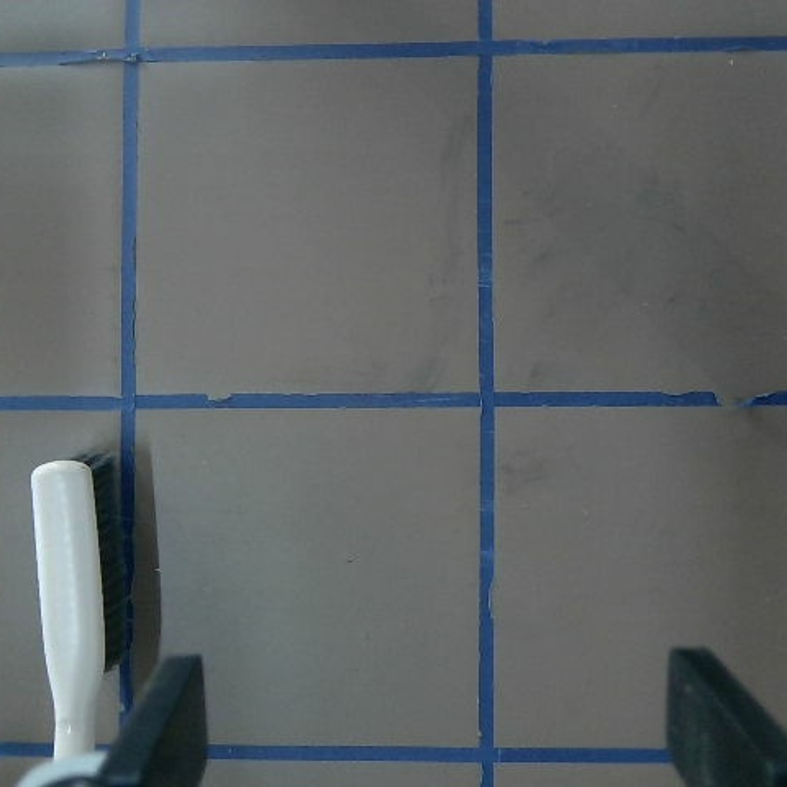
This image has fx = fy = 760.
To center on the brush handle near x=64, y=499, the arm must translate left.
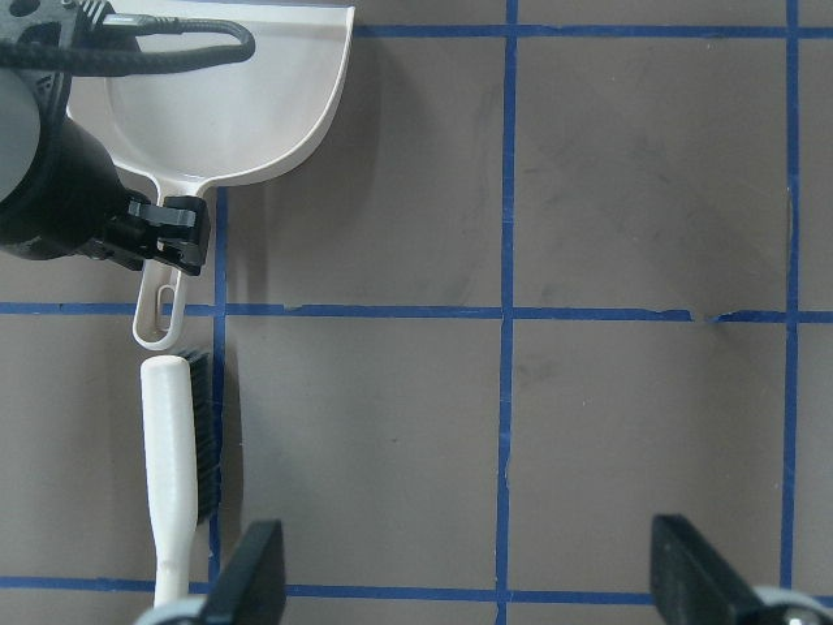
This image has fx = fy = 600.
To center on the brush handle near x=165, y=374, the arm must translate left.
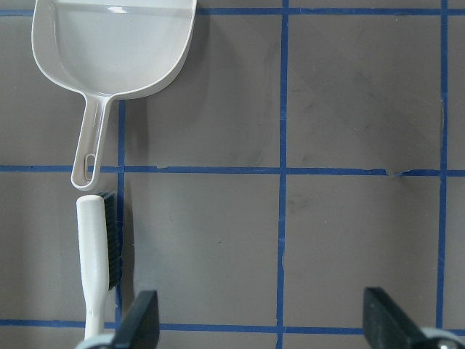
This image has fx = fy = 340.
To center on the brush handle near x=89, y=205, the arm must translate left.
